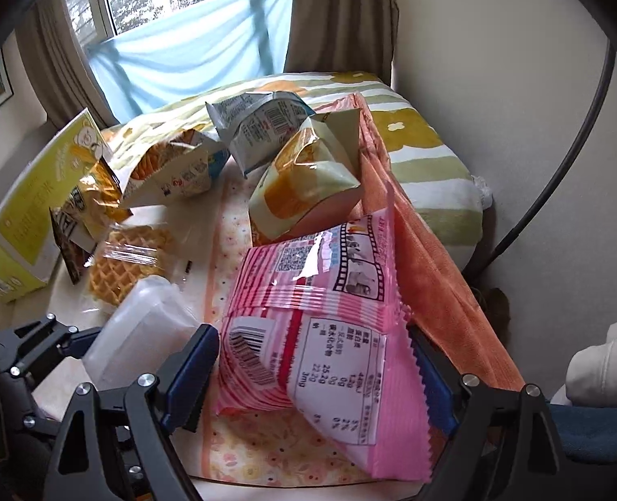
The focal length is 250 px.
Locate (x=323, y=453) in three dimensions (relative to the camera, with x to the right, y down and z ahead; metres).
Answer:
(0.009, 0.108, 0.100)

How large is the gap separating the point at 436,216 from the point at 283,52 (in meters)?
1.294

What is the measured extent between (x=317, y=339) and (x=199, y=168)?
0.165 m

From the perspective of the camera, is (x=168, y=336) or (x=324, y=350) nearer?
(x=324, y=350)

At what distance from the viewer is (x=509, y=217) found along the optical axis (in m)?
0.501

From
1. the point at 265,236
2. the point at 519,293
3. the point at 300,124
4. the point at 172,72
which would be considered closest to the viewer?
the point at 265,236

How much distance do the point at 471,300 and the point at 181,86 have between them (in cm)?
163.8

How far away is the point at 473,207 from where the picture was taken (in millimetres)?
423

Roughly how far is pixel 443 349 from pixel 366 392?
36 millimetres

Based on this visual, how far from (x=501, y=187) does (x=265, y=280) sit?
70.4 cm

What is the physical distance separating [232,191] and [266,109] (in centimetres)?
8.6

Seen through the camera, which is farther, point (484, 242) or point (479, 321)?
point (484, 242)

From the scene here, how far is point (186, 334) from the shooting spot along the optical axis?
118 mm

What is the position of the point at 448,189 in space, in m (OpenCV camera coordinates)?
(0.278, -0.124, 0.433)

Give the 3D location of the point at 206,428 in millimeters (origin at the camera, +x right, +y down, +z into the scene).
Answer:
(-62, 108, 114)

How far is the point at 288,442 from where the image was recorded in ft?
0.353

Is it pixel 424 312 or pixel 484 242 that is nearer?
pixel 424 312

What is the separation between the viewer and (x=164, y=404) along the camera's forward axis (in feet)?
0.182

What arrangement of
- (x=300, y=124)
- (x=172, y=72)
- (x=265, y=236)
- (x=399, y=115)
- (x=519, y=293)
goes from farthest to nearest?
(x=172, y=72)
(x=399, y=115)
(x=519, y=293)
(x=300, y=124)
(x=265, y=236)

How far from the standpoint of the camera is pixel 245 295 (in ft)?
0.361

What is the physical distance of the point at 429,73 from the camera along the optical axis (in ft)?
2.313

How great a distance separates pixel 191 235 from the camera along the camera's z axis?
0.204m

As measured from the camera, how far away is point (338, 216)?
13.3 centimetres
